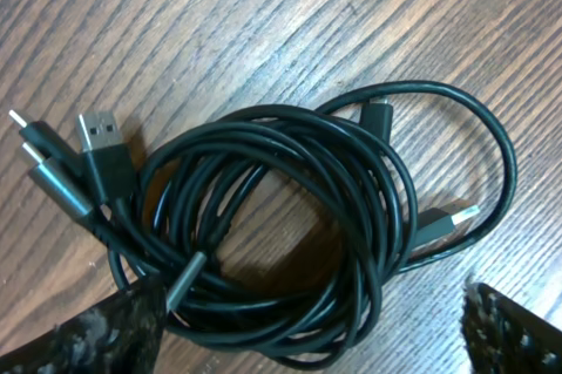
**Question:** Which is closer to where the photo was taken from, the flat silver USB plug seen at <101, 137> or the silver-tipped plug seen at <448, 221>? Answer in a sentence.
**Answer:** The nearer to the camera, of the flat silver USB plug seen at <101, 137> and the silver-tipped plug seen at <448, 221>, is the flat silver USB plug.

**Question:** distance between the table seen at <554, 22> and the flat silver USB plug seen at <101, 137>? I need it in cm. Answer in a sentence.
**Answer:** As the crow flies, the table to the flat silver USB plug seen at <101, 137> is 18.6 centimetres.

**Question:** Tell me the actual length of the flat silver USB plug seen at <101, 137>. I need it in cm. Answer in a sentence.
**Answer:** The longest visible dimension of the flat silver USB plug seen at <101, 137> is 3.2 centimetres.

